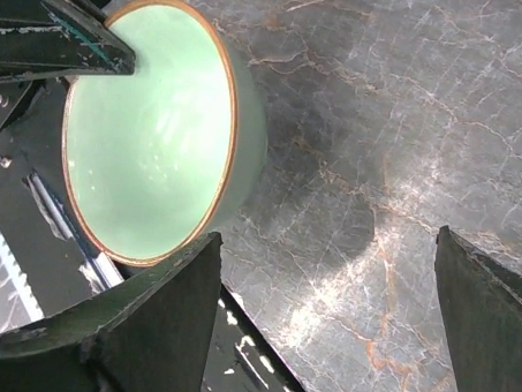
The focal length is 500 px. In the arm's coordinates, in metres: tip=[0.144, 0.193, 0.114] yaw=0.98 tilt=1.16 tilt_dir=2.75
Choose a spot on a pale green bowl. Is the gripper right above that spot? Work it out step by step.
Pale green bowl: pixel (167, 123)
Spot straight below the gripper: (421, 265)
Error right in the image ≈ -0.119 m
Error up in the image ≈ 0.074 m
Image right, in the arm's axes = (cos(yaw), sin(yaw)) = (cos(0.98), sin(0.98)) = (0.557, 0.830)
Image up, in the arm's axes = (-sin(yaw), cos(yaw)) = (-0.830, 0.557)
Move = error right × image right + error up × image up = -0.119 × (0.557, 0.830) + 0.074 × (-0.830, 0.557) = (-0.128, -0.058) m
Target = tip + move = (0.144, 0.193) + (-0.128, -0.058) = (0.016, 0.135) m
Distance to move = √((-0.128)² + (-0.058)²) = 0.141 m
Lined up (within 0.02 m)? 0.141 ≥ 0.02, so no
